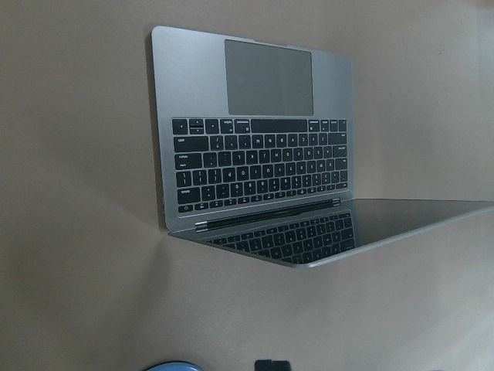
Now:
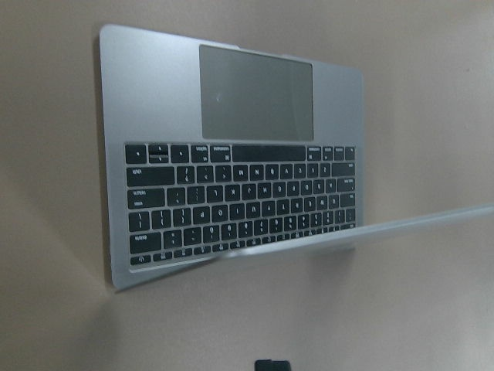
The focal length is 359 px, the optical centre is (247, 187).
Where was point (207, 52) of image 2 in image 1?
[230, 45]
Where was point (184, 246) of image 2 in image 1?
[216, 198]
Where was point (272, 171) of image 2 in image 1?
[281, 139]
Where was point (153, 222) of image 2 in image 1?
[194, 180]
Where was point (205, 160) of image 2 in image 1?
[231, 131]
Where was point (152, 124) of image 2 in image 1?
[191, 103]
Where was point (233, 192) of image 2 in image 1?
[252, 156]
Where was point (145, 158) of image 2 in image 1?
[187, 130]
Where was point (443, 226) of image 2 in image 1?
[420, 187]
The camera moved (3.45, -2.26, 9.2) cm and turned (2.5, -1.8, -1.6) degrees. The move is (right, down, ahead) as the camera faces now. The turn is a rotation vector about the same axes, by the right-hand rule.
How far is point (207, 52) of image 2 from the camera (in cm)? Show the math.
Match in image 1: (230, 45)
Lens distortion: small
Corrected for the turn = (230, 45) rotated by (-2.5, 1.8, 1.6) degrees = (245, 63)
Shift in x = 245 - 207 = 38 px
Pixels from centre = 245 - 247 = -2 px
Depth = (focal length * move right - pixels from centre * move ahead) / shift = (359 * 3.45 - (-2) * 9.2) / 38 = (1238.55 - (-18.4)) / 38 = 1256.95 / 38 = 33.1 cm
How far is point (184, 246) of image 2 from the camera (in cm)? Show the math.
Match in image 1: (216, 198)
Lens distortion: small
Corrected for the turn = (216, 198) rotated by (-2.5, 1.8, 1.6) degrees = (227, 213)
Shift in x = 227 - 184 = 43 px
Pixels from centre = 227 - 247 = -20 px
Depth = (focal length * move right - pixels from centre * move ahead) / shift = (359 * 3.45 - (-20) * 9.2) / 43 = (1238.55 - (-184)) / 43 = 1422.55 / 43 = 33.1 cm
